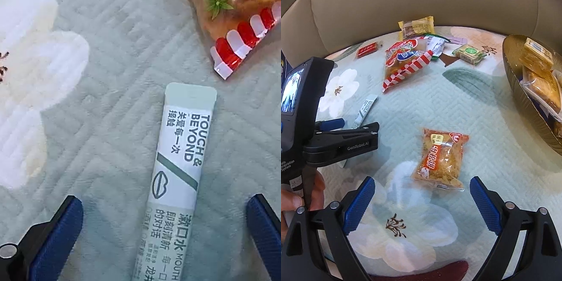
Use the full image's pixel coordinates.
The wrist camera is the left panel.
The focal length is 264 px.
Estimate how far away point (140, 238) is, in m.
0.111
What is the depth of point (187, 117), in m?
0.120
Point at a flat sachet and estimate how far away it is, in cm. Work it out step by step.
Pixel: (169, 212)
Endpoints: (144, 219), (191, 228)
Size in the image = sqrt((191 - 144)^2 + (228 - 219)^2) = 48 px
Actual size ≈ 2.1 cm
Distance = focal length * actual size / size in the image = 264 * 2.1 / 48 = 11.5 cm
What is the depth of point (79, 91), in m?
0.130
